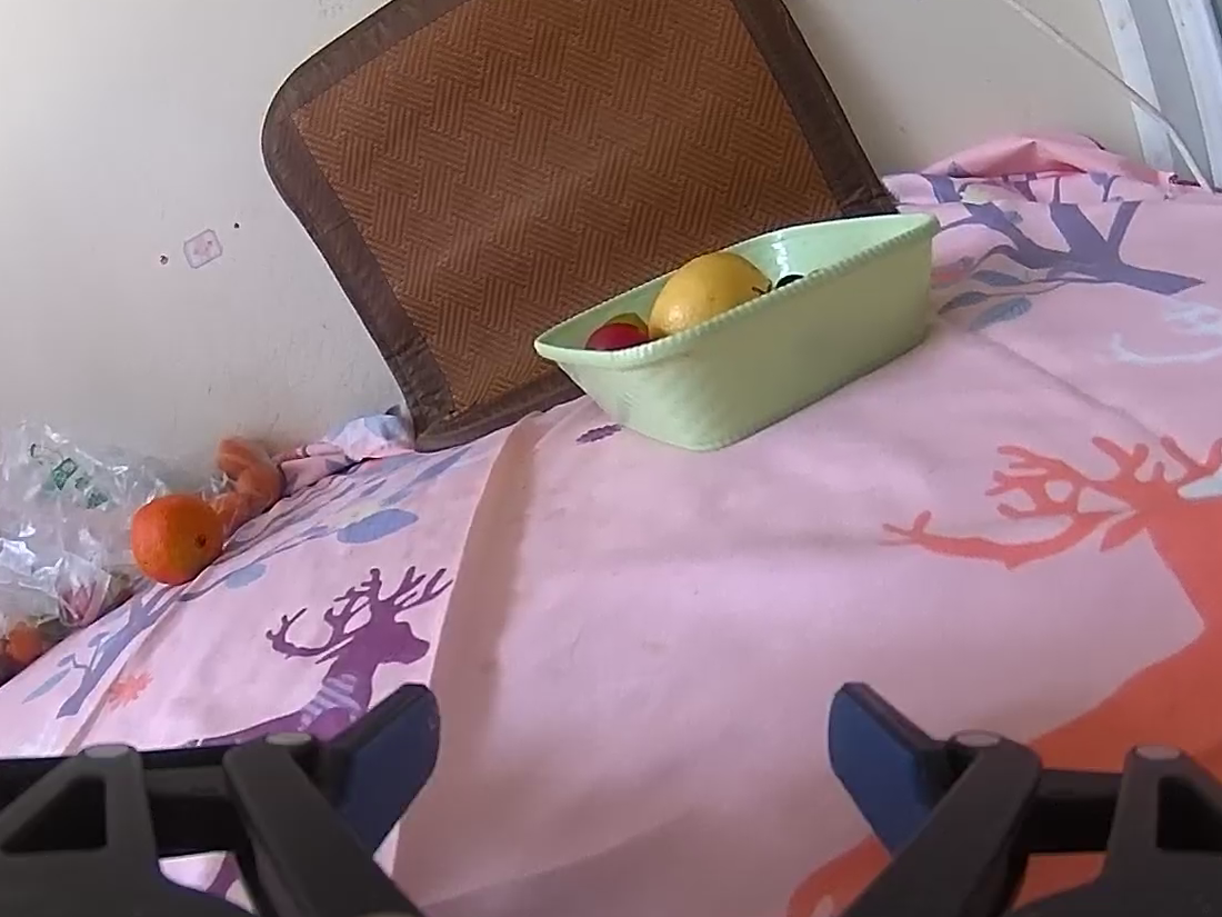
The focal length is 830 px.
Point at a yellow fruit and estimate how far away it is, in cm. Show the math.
Position in the image: (713, 282)
Endpoints: (650, 312), (752, 265)
Apparent size = √((752 − 650)² + (312 − 265)²) = 112 px
Actual size ≈ 5.2 cm
Distance = focal length × actual size / apparent size = 830 × 5.2 / 112 = 38.5 cm
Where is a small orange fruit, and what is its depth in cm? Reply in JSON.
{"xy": [177, 534], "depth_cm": 49.5}
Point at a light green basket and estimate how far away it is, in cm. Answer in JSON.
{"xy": [701, 388], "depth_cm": 31.8}
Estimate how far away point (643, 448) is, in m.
0.377
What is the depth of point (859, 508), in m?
0.254
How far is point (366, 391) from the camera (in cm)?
64.6
